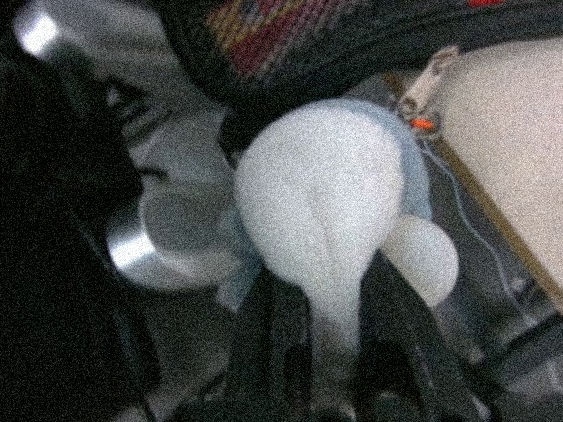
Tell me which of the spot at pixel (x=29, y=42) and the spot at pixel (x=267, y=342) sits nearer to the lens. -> The spot at pixel (x=267, y=342) is the nearer one.
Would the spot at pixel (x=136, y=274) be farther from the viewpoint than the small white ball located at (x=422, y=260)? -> Yep
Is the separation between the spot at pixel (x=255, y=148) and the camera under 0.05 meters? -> Nope
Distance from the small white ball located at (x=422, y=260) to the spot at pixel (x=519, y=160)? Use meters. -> About 0.103 meters, straight-line.
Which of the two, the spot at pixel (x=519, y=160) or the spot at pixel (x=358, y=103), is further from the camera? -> The spot at pixel (x=519, y=160).
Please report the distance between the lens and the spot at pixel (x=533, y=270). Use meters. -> 0.156 meters, roughly.
